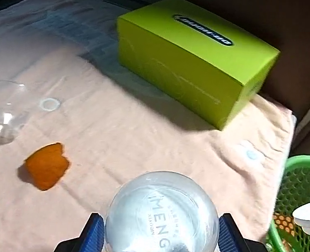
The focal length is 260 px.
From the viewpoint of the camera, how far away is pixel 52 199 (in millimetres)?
230

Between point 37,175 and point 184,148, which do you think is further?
point 184,148

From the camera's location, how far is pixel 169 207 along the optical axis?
0.457 feet

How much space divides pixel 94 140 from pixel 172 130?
98 mm

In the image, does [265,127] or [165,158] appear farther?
[265,127]

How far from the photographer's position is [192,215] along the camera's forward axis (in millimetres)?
139

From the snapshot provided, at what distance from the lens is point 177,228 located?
0.131m

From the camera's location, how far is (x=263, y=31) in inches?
14.92

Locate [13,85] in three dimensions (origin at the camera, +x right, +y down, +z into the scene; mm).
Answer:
(-158, -49, 253)

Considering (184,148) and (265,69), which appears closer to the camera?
(184,148)

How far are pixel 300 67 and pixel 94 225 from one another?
0.408 m

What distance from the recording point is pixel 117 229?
0.127 metres

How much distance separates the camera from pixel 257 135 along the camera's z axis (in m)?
0.350

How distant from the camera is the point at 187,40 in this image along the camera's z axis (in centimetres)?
32.1

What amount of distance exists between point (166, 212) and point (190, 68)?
0.221 metres

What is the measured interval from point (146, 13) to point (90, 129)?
198 millimetres

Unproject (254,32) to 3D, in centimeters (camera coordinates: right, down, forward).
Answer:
(16.6, -16.1, 38.8)

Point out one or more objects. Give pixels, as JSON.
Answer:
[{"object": "clear dome lid", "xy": [162, 237]}]
